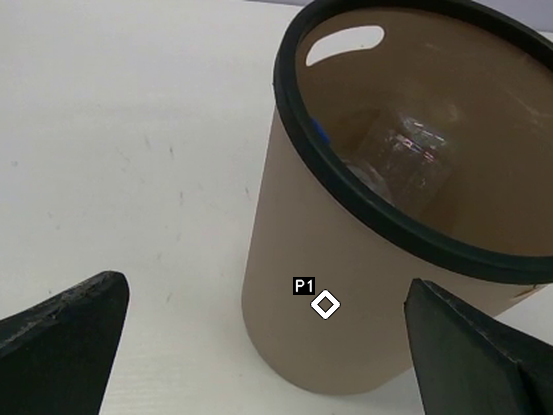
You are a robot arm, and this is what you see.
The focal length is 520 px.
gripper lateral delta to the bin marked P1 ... Right by 2.8 cm.
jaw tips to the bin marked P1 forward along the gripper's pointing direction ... 6.9 cm.
